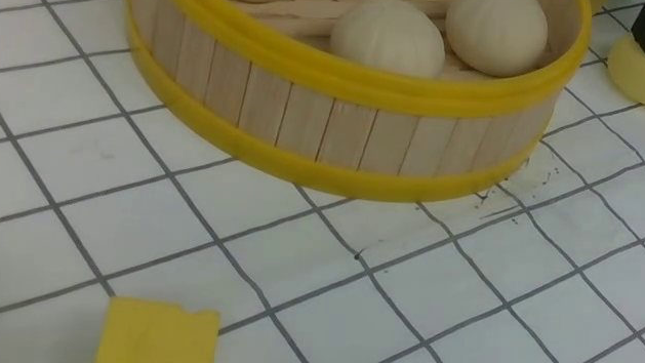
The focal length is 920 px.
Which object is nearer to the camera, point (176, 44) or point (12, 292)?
point (12, 292)

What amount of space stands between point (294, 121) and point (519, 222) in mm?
116

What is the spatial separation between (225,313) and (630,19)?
382 mm

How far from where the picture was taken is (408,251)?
1.285 feet

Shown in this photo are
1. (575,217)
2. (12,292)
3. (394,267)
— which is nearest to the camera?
(12,292)

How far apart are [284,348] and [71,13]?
0.668 ft

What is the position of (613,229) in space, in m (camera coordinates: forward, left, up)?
(0.437, -0.141, -0.023)

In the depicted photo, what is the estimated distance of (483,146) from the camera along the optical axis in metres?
0.407

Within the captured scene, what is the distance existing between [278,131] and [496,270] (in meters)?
0.111

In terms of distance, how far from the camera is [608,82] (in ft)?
1.767

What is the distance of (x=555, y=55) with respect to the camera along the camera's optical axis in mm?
451

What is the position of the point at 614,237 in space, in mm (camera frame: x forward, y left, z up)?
(434, -141, -27)

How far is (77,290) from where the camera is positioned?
1.116ft

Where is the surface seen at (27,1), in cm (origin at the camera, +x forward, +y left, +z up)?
(45.0, 13.4, 8.2)

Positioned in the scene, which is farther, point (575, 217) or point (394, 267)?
point (575, 217)

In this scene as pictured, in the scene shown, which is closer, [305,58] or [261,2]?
[305,58]

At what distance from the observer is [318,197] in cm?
40.4

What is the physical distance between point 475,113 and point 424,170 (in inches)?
1.40

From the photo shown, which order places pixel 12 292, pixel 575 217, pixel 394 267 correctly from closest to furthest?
pixel 12 292
pixel 394 267
pixel 575 217

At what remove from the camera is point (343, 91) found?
1.223 feet

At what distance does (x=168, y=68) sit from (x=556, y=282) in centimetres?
19.3

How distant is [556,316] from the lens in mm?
383

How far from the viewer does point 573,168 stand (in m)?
0.466
